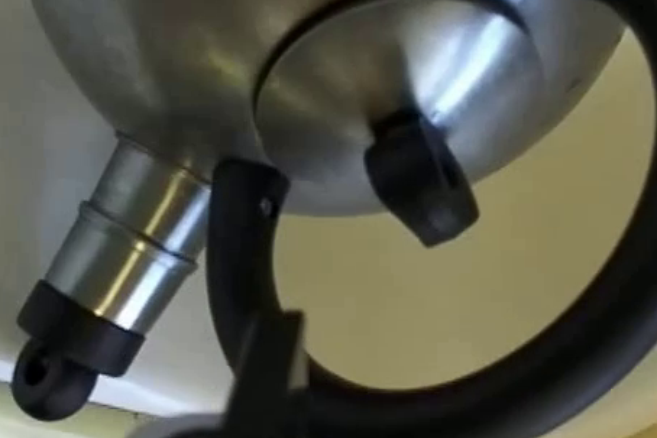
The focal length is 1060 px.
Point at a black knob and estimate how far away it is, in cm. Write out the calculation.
Location: (420, 179)
Endpoints: (385, 117), (448, 239)
Apparent size = sqrt((448 - 385)^2 + (239 - 117)^2) = 137 px
Actual size ≈ 3.5 cm
Distance = focal length * actual size / apparent size = 1060 * 3.5 / 137 = 27.1 cm
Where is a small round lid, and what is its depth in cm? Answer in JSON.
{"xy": [335, 101], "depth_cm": 26.3}
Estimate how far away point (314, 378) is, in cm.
25.2
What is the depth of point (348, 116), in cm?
26.4
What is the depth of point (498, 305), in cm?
45.1
